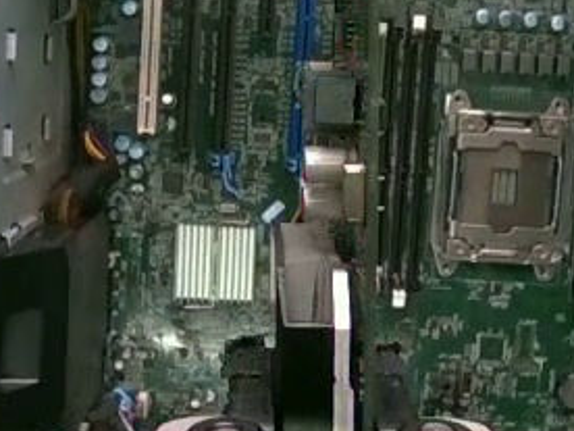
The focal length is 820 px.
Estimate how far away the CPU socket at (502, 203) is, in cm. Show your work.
Actual size ≈ 8.3 cm
Opposite edges: (500, 263), (506, 113)
Size in pixels = √((506 − 500)² + (263 − 113)²) = 150 px
Distance from the camera = focal length × actual size ÷ size in pixels = 820 × 8.3 ÷ 150 = 45.4 cm
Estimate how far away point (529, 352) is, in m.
0.459
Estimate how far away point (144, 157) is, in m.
0.444
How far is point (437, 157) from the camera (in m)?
0.448
